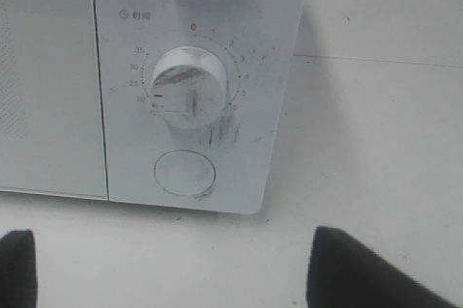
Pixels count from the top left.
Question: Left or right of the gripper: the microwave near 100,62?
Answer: left

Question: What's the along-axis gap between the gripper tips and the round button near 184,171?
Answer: roughly 5.9 in

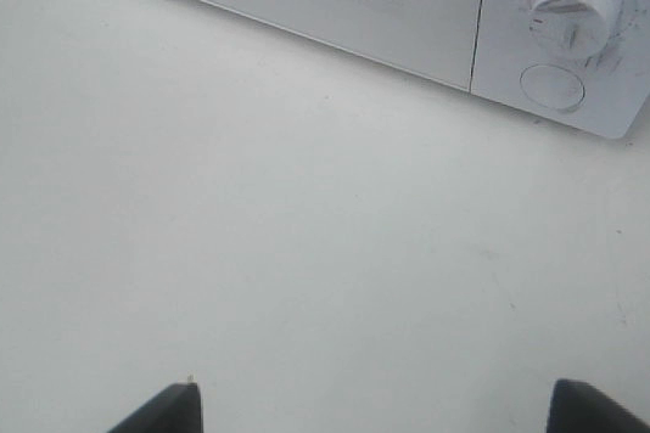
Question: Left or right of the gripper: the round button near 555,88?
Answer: right

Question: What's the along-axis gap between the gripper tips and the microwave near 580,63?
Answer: roughly 8.9 in

